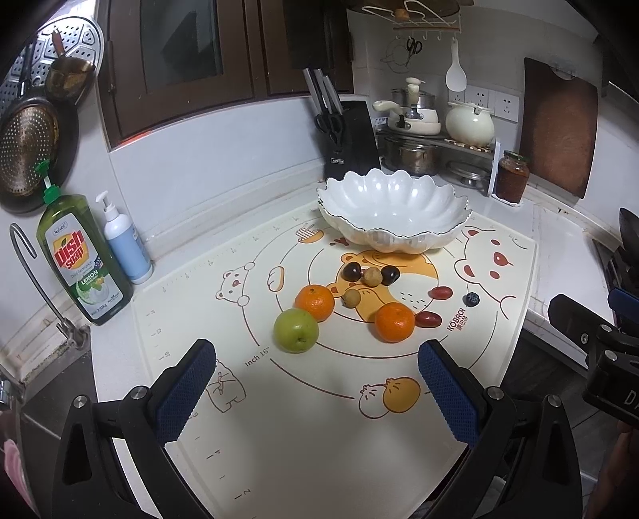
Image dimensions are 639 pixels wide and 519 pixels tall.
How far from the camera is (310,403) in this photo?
0.22m

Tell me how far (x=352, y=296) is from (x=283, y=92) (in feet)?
1.93

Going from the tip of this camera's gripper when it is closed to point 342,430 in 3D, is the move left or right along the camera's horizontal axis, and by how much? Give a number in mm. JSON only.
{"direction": "right", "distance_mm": 24}

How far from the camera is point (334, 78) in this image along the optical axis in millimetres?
619

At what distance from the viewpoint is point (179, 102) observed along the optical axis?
1.255 ft

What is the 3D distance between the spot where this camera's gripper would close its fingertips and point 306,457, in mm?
140

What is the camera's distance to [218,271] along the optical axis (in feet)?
1.28

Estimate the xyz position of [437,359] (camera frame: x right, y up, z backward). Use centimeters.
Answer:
(5.0, -3.6, -8.8)

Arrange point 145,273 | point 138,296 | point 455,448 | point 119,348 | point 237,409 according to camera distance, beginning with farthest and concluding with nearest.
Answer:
point 145,273, point 138,296, point 119,348, point 237,409, point 455,448

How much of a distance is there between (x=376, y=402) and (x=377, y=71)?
0.93 metres

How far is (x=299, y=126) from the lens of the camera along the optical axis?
562 millimetres

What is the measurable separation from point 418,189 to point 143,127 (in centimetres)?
61.9

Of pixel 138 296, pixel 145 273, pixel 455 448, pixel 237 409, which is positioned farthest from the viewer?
pixel 145 273

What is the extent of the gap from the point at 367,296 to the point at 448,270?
14.4 centimetres

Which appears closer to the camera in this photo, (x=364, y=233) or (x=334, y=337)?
(x=334, y=337)

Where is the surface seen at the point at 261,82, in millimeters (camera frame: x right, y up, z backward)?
(-142, 486, -483)

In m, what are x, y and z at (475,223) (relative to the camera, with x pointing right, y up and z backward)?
(0.348, 0.105, -0.450)

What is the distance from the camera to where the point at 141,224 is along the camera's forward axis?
0.40 m

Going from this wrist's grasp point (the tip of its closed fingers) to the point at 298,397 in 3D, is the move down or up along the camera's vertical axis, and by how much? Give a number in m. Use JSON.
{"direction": "down", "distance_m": 0.092}

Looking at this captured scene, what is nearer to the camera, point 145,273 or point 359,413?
point 359,413

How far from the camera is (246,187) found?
0.54 metres

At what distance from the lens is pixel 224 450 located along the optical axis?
0.18 metres

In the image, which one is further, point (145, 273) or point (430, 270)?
point (145, 273)

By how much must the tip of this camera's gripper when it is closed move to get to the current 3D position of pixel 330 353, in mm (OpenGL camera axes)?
(16, -56, -131)

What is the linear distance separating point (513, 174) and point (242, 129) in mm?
712

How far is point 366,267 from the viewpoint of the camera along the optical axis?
14.49 inches

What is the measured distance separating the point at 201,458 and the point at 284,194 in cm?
58.6
